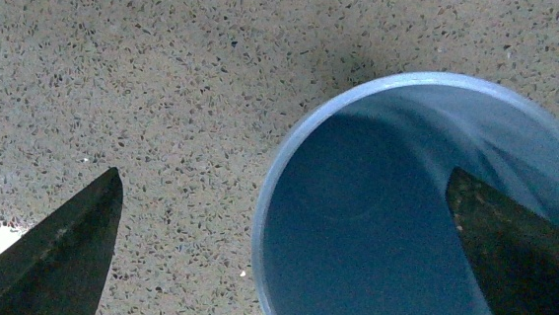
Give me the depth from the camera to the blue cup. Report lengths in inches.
7.3 inches.
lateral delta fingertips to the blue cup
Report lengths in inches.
Right 2.4 inches.
